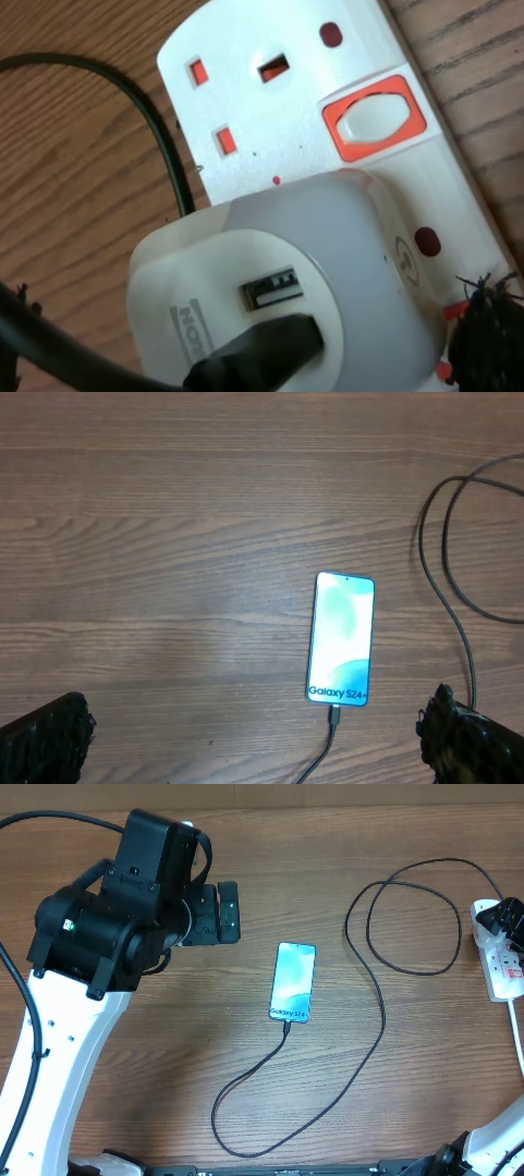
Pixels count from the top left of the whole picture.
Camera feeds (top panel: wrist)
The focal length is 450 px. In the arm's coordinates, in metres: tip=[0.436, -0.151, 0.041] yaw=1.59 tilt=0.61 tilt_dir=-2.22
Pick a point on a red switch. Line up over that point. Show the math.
Red switch: at (370, 120)
Spot straight below the gripper: (245, 311)
Offset right in the picture ≈ 0.018 m
Offset up in the picture ≈ 0.040 m
Picture right, in the arm's axes = (cos(yaw), sin(yaw)) = (cos(1.59), sin(1.59)) = (-0.019, 1.000)
Picture up, in the arm's axes = (-sin(yaw), cos(yaw)) = (-1.000, -0.019)
Move = offset right * picture right + offset up * picture up = 0.018 * (-0.019, 1.000) + 0.040 * (-1.000, -0.019) = (-0.040, 0.017) m
Target = tip + move = (0.436, -0.151) + (-0.040, 0.017) = (0.396, -0.134) m
Length of the move = sqrt((-0.040)^2 + 0.017^2) = 0.043 m
Lined up already (within 0.02 m)? 0.043 >= 0.02, so no
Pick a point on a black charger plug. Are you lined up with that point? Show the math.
Black charger plug: at (258, 356)
Spot straight below the gripper: (245, 311)
Offset right in the picture ≈ 0.014 m
Offset up in the picture ≈ 0.004 m
Picture right, in the arm's axes = (cos(yaw), sin(yaw)) = (cos(1.59), sin(1.59)) = (-0.019, 1.000)
Picture up, in the arm's axes = (-sin(yaw), cos(yaw)) = (-1.000, -0.019)
Move = offset right * picture right + offset up * picture up = 0.014 * (-0.019, 1.000) + 0.004 * (-1.000, -0.019) = (-0.004, 0.014) m
Target = tip + move = (0.436, -0.151) + (-0.004, 0.014) = (0.432, -0.137) m
Length of the move = sqrt((-0.004)^2 + 0.014^2) = 0.015 m
Lined up (within 0.02 m)? 0.015 < 0.02, so yes
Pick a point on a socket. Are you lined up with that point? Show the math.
Socket: at (279, 38)
Spot straight below the gripper: (245, 311)
Offset right in the picture ≈ -0.006 m, after correcting for the viewing angle (in raw pixels, the point is right of the landing spot)
Offset up in the picture ≈ 0.061 m
Picture right, in the arm's axes = (cos(yaw), sin(yaw)) = (cos(1.59), sin(1.59)) = (-0.019, 1.000)
Picture up, in the arm's axes = (-sin(yaw), cos(yaw)) = (-1.000, -0.019)
Move = offset right * picture right + offset up * picture up = -0.006 * (-0.019, 1.000) + 0.061 * (-1.000, -0.019) = (-0.061, -0.007) m
Target = tip + move = (0.436, -0.151) + (-0.061, -0.007) = (0.375, -0.158) m
Length of the move = sqrt((-0.061)^2 + (-0.007)^2) = 0.061 m
Lined up (within 0.02 m)? 0.061 >= 0.02, so no
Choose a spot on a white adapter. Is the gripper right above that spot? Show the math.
White adapter: at (265, 273)
Spot straight below the gripper: (245, 311)
Offset right in the picture ≈ 0.008 m
Offset up in the picture ≈ 0.011 m
Picture right, in the arm's axes = (cos(yaw), sin(yaw)) = (cos(1.59), sin(1.59)) = (-0.019, 1.000)
Picture up, in the arm's axes = (-sin(yaw), cos(yaw)) = (-1.000, -0.019)
Move = offset right * picture right + offset up * picture up = 0.008 * (-0.019, 1.000) + 0.011 * (-1.000, -0.019) = (-0.011, 0.008) m
Target = tip + move = (0.436, -0.151) + (-0.011, 0.008) = (0.425, -0.143) m
Length of the move = sqrt((-0.011)^2 + 0.008^2) = 0.014 m
Lined up (within 0.02 m)? 0.014 < 0.02, so yes
